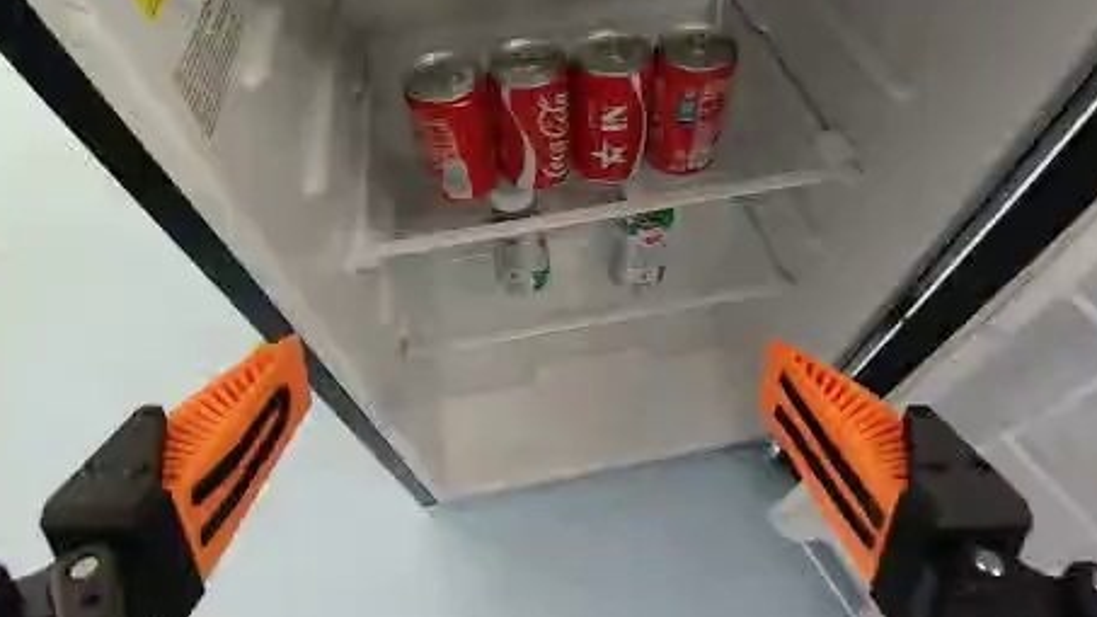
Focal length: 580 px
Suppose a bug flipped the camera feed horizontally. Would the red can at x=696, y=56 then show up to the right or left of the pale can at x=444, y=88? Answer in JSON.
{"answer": "left"}
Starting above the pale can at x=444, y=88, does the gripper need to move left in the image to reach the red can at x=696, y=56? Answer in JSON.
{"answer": "no"}
